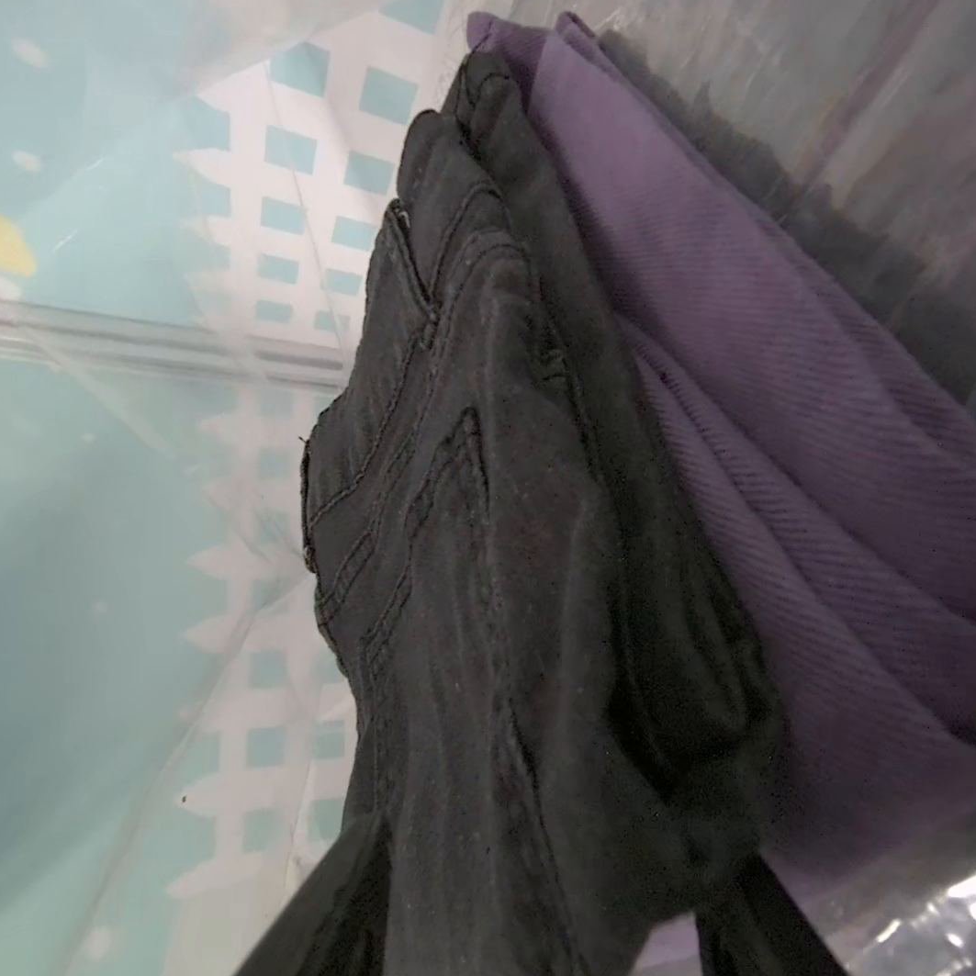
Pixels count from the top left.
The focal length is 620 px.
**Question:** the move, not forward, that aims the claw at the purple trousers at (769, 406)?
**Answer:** Right 1.6 inches, then up 2.1 inches

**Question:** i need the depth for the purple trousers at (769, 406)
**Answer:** Approx. 4.3 inches

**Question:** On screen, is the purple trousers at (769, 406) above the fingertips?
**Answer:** Yes

